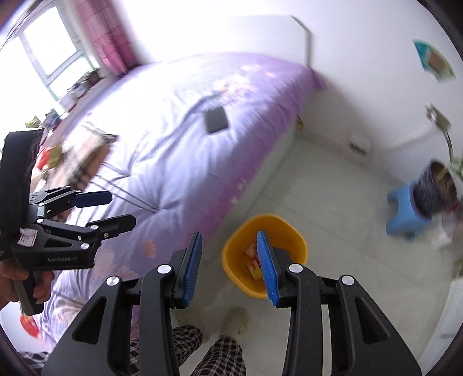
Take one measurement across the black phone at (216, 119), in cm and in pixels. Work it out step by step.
True span ≈ 7.8 cm
Endpoints: (205, 123), (226, 116)
Span in pixels = √((226 − 205)² + (123 − 116)²) = 22 px
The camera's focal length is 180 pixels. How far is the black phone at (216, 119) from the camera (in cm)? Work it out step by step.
Distance = focal length × true span ÷ span in pixels = 180 × 7.8 ÷ 22 = 63.8 cm
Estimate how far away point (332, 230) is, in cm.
78.0
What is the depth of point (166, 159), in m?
0.546
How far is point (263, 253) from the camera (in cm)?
10.4
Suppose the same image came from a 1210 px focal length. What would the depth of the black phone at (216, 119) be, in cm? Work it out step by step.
Distance = focal length × true span ÷ span in pixels = 1210 × 7.8 ÷ 22 = 429.0 cm
